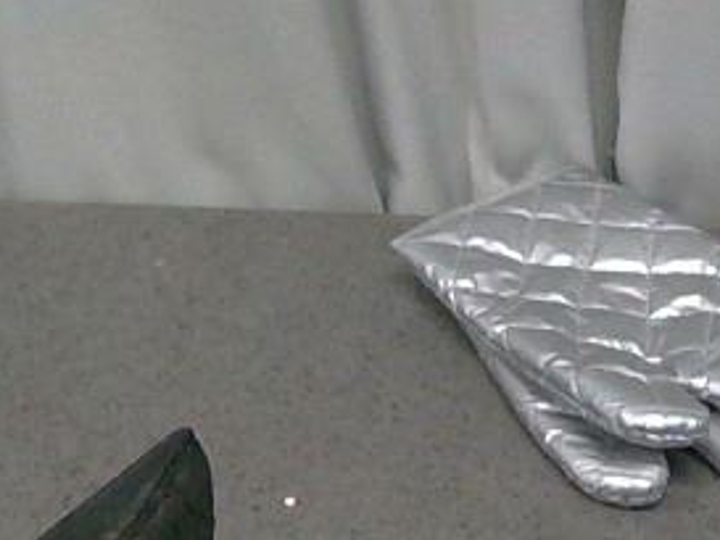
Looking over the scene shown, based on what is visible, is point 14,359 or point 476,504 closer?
point 476,504

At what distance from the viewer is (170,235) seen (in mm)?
704

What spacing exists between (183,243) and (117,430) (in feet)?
0.583

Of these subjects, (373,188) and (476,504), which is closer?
(476,504)

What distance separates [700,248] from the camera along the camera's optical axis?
0.576 metres

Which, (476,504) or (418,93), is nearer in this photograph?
(476,504)

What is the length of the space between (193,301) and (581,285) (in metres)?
0.226

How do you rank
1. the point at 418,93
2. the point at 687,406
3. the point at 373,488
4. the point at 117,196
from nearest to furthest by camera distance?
the point at 687,406 < the point at 373,488 < the point at 418,93 < the point at 117,196

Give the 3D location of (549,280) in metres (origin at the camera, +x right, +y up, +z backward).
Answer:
(0.104, -0.006, -0.571)

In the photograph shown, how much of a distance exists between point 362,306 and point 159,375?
0.388 ft

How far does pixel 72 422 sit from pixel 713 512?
0.316 metres

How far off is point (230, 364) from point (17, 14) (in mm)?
266

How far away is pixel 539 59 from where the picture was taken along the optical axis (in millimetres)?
623

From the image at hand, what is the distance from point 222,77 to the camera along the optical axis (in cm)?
68.1

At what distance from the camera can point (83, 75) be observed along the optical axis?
0.698 meters

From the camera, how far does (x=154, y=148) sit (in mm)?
722

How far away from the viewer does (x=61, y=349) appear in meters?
0.605

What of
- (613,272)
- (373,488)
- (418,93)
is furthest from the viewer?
(418,93)

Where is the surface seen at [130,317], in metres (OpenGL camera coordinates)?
(-0.127, -0.027, -0.628)

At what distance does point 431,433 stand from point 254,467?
8.6cm

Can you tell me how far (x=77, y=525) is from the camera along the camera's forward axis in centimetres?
8.7

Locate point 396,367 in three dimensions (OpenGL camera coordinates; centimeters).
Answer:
(2.1, -5.2, -57.0)

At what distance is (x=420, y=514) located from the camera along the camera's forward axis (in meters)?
0.479
